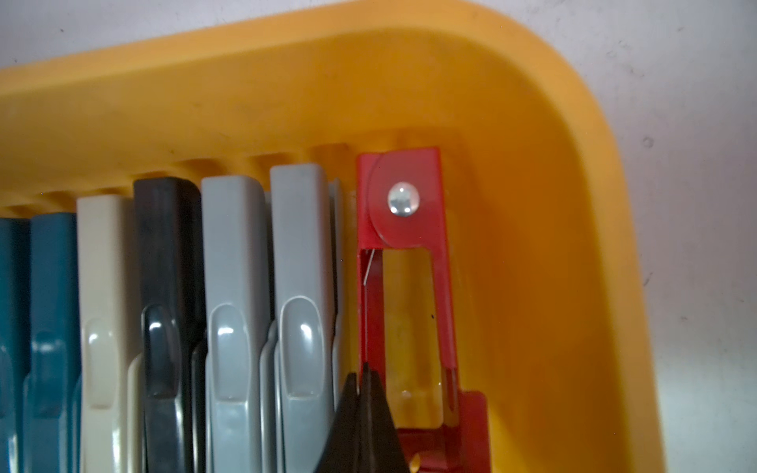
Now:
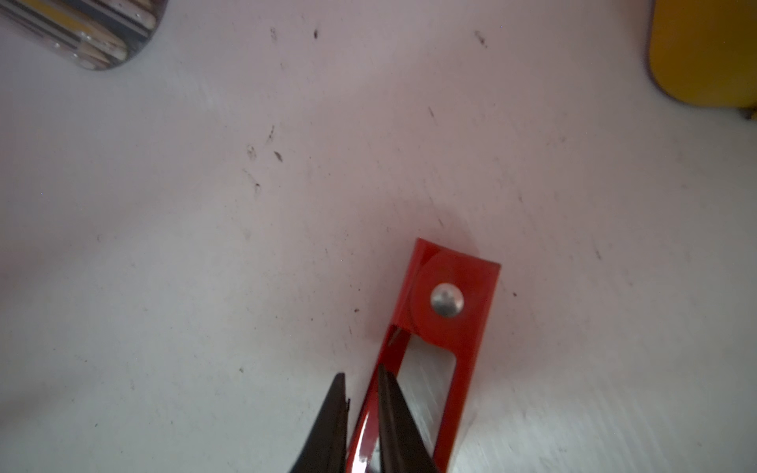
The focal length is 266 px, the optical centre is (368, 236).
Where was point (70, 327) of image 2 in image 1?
out of view
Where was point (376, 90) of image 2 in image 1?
out of view
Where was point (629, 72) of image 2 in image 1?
out of view
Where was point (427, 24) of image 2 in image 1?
out of view
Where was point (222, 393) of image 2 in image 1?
out of view
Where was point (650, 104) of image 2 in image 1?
out of view
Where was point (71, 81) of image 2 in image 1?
out of view
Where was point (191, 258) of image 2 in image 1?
out of view
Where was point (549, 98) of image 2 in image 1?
out of view
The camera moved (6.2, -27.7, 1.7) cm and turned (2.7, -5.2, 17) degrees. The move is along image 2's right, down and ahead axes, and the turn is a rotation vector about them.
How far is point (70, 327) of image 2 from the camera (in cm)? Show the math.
Match in image 1: out of view, so can't triangulate
Depth by eye: about 16.0 cm
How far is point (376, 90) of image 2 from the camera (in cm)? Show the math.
Match in image 1: out of view, so can't triangulate
Depth by eye: about 12.7 cm
